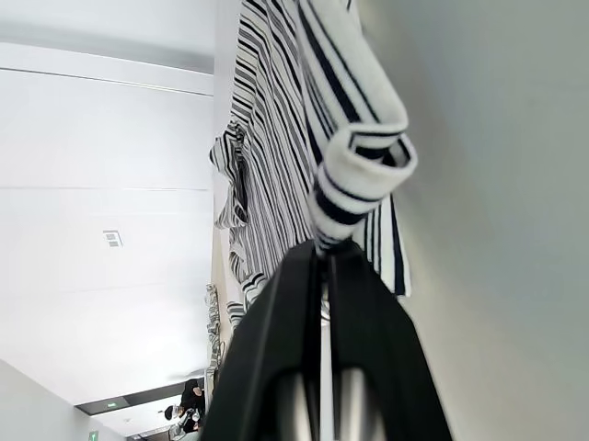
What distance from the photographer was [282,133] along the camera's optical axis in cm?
16.8

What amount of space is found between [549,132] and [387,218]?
46 mm

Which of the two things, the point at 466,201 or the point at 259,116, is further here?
the point at 259,116

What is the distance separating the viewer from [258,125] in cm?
20.9

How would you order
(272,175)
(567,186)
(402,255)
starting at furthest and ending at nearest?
1. (272,175)
2. (402,255)
3. (567,186)

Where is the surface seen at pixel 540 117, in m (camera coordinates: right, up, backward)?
(0.057, 0.029, -0.067)

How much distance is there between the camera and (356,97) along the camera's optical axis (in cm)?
7.1

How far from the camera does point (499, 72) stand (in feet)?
0.245

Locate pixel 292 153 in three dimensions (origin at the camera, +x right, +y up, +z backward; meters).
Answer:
(-0.008, 0.047, -0.160)

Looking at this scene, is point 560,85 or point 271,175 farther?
point 271,175

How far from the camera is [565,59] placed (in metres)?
0.062

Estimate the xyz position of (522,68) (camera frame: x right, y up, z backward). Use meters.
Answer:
(0.055, 0.042, -0.070)

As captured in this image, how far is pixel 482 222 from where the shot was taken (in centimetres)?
7.9

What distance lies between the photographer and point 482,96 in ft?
0.257

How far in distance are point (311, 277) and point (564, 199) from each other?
6.1cm

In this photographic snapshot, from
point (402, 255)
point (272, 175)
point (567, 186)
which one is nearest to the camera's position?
point (567, 186)

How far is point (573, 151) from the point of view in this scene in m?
0.061

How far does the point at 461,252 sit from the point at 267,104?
158 millimetres

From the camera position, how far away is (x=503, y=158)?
7.4 cm

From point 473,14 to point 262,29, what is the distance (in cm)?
14.5

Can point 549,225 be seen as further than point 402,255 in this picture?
No

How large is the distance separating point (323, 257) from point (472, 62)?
2.80 inches
